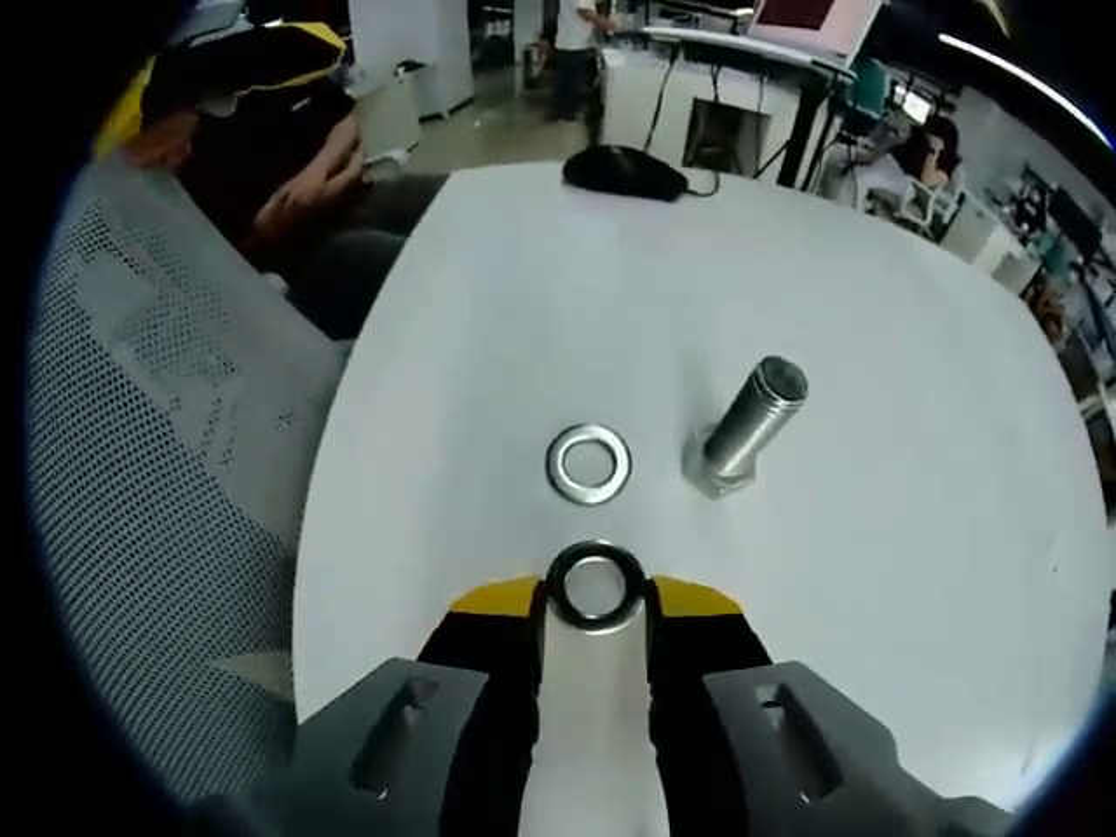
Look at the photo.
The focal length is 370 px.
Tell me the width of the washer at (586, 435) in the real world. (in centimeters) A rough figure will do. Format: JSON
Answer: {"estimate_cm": 4}
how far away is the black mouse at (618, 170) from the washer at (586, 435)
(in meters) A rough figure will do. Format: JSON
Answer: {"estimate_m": 0.24}
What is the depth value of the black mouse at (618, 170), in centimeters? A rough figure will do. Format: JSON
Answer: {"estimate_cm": 27}
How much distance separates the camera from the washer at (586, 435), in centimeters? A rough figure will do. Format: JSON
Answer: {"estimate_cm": 16}
